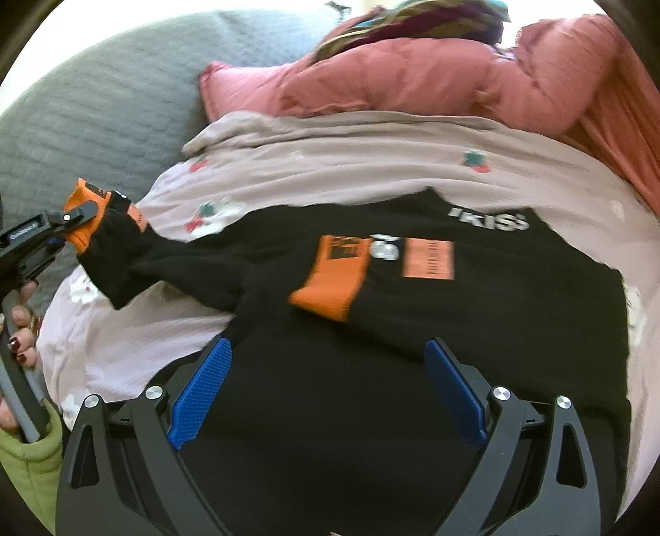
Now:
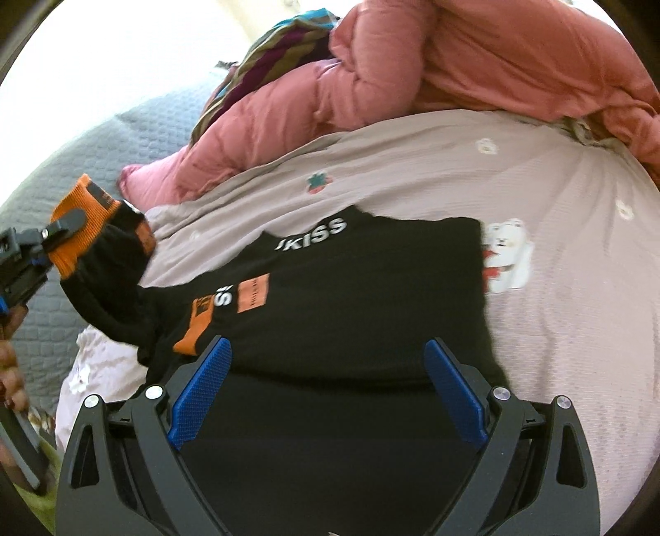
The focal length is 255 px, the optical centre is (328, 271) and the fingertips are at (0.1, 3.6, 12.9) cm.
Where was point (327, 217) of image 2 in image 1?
[510, 208]
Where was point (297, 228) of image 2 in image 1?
[466, 202]
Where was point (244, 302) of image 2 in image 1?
[417, 265]
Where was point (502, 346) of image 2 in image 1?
[630, 394]
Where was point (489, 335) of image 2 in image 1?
[626, 382]
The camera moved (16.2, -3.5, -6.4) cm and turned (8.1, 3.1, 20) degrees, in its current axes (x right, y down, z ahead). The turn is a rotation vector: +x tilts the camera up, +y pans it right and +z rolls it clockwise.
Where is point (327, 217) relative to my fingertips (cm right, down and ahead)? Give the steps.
Match in image 1: (510, 208)
Lens distortion: too large to triangulate
Depth ≈ 31.3 cm
Right of the camera = (x − centre x) × depth / focal length = (327 − 328) × 31.3 / 255 = -0.1 cm
Down from the camera = (y − centre y) × depth / focal length = (217 − 271) × 31.3 / 255 = -6.6 cm
Offset = (right, down, depth) − fingertips = (-0.1, -6.6, 31.3) − (0.1, 3.6, 12.9) = (-0.2, -10.2, 18.4) cm
Is that point where the fingertips would close? no
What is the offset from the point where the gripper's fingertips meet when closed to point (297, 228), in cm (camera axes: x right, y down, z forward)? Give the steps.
Match in image 1: (466, 202)
Lens distortion: too large to triangulate
Depth ≈ 34.1 cm
Right of the camera = (x − centre x) × depth / focal length = (297 − 328) × 34.1 / 255 = -4.1 cm
Down from the camera = (y − centre y) × depth / focal length = (228 − 271) × 34.1 / 255 = -5.8 cm
Offset = (right, down, depth) − fingertips = (-4.1, -5.8, 34.1) − (0.1, 3.6, 12.9) = (-4.2, -9.4, 21.2) cm
Is that point where the fingertips would close? no
